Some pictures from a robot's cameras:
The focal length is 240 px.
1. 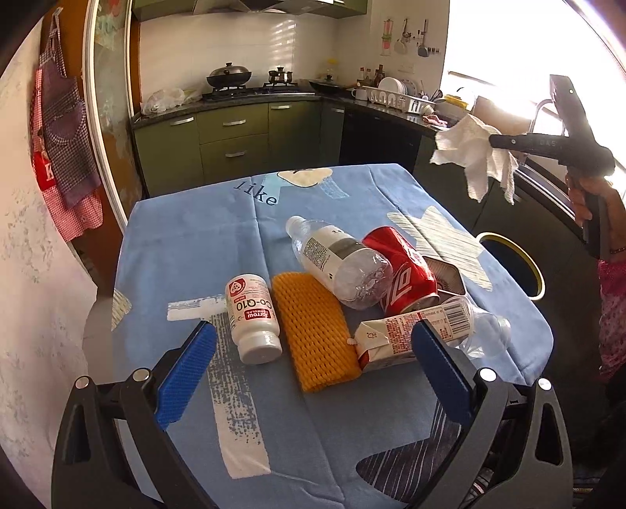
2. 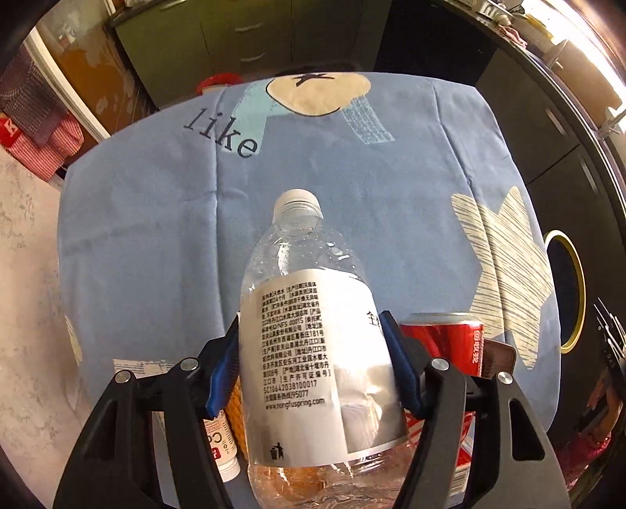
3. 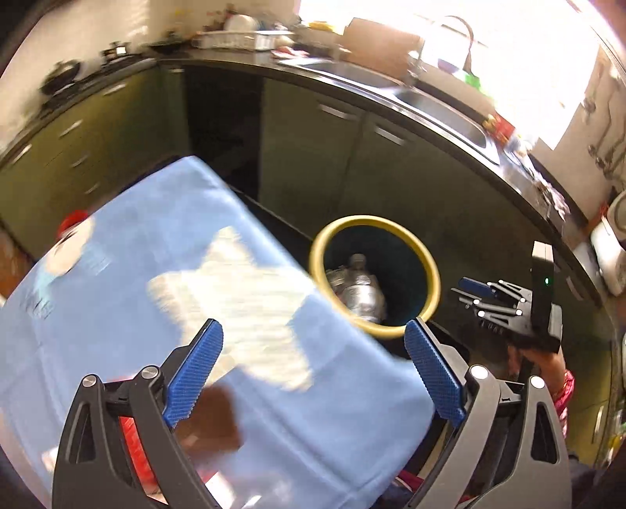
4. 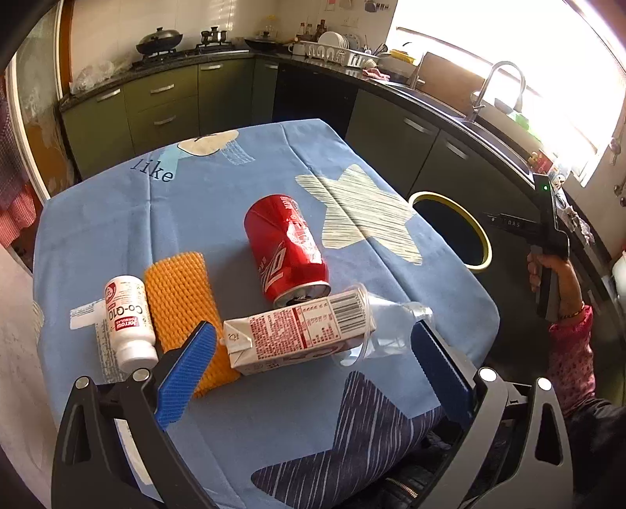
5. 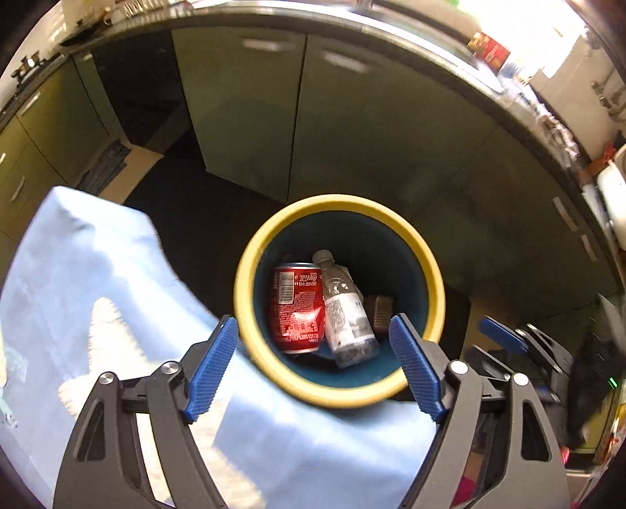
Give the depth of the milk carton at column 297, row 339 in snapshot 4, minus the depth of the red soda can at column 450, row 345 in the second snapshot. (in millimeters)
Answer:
46 millimeters
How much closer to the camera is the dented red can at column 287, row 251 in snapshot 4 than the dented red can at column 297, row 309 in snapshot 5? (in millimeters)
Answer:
98 millimeters
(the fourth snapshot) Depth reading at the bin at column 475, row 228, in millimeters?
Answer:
about 493 millimeters
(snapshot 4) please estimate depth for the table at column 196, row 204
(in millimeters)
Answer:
about 306 millimeters
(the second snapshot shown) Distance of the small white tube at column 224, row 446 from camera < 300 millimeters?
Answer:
yes
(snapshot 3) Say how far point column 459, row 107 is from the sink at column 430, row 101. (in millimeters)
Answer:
about 167 millimeters
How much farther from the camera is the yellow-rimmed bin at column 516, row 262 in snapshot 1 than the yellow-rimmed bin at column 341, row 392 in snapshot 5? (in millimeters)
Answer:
274 millimeters
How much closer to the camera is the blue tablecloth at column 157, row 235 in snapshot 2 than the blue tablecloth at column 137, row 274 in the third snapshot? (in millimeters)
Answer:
72 millimeters
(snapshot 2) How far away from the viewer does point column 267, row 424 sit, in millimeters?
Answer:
about 65 millimeters
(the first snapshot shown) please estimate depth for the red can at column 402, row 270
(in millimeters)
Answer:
about 237 millimeters
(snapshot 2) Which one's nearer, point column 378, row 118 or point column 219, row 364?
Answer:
point column 219, row 364
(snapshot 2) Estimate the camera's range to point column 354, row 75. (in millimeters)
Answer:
about 226 millimeters
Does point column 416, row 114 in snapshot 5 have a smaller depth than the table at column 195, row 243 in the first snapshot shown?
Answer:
no
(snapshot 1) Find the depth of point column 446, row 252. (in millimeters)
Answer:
about 361 millimeters
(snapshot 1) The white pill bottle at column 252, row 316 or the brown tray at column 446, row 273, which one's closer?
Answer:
the white pill bottle
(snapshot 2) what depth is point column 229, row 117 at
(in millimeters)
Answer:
about 205 millimeters
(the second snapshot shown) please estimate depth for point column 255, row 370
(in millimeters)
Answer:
about 80 millimeters
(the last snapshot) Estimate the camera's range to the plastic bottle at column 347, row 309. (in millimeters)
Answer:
about 313 millimeters
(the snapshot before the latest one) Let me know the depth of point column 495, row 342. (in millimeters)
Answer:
about 836 millimeters
